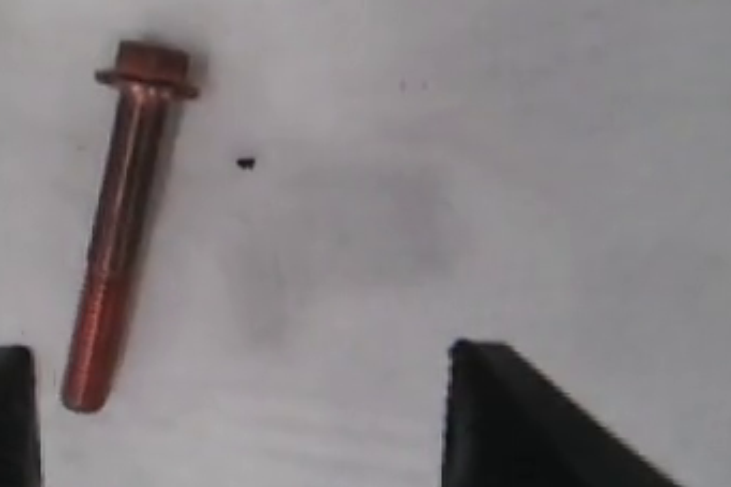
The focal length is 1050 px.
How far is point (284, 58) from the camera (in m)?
0.212
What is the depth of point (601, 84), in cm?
20.8
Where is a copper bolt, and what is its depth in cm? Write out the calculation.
Position in the image: (125, 228)
Edges: (66, 358), (158, 43)
Size in pixels = √((158 − 66)² + (358 − 43)²) = 328 px
Real size ≈ 6.6 cm
Distance = focal length × real size / size in pixels = 1050 × 6.6 / 328 = 21.1 cm
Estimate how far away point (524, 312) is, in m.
0.208
